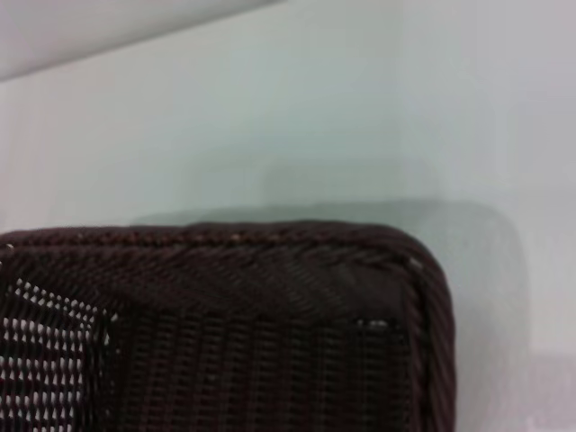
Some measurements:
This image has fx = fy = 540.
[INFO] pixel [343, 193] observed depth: 0.34 m
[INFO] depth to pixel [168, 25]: 0.47 m
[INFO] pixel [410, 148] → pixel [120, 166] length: 0.25 m
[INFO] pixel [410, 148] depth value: 0.33 m
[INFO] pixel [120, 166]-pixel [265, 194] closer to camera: Pixel [265, 194]
